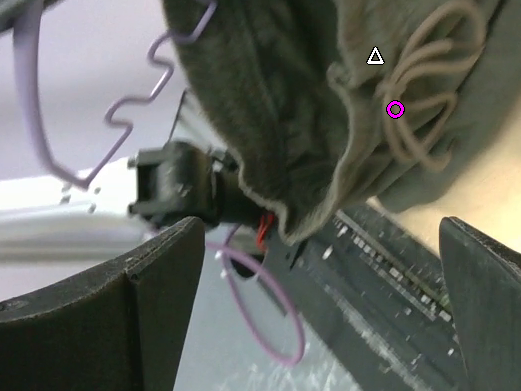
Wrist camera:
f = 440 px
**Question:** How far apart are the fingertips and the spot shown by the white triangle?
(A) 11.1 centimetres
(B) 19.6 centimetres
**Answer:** (A) 11.1 centimetres

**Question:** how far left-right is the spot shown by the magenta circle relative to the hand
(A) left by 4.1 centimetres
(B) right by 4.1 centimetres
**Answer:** (B) right by 4.1 centimetres

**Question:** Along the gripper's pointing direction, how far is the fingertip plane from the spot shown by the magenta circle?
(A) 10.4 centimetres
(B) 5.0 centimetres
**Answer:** (A) 10.4 centimetres

